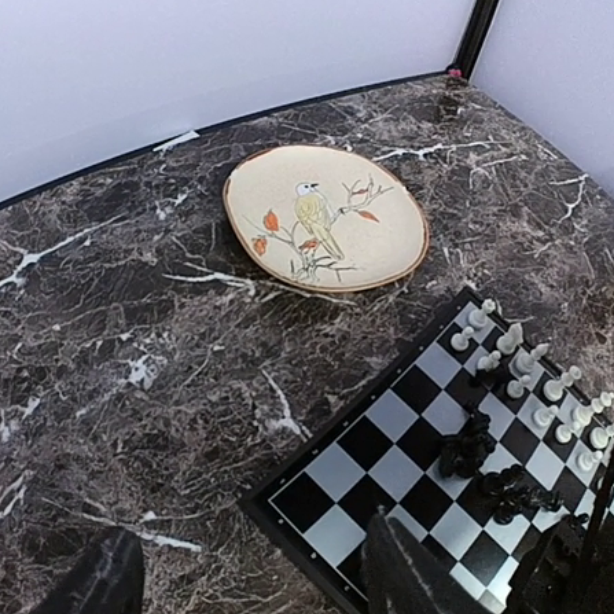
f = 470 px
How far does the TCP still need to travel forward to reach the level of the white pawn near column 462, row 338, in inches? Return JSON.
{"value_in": 10}
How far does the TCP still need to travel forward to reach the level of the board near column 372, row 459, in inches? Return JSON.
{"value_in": 7}
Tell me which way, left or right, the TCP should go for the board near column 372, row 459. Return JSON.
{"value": "right"}
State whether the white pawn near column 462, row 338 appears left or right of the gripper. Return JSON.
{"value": "right"}
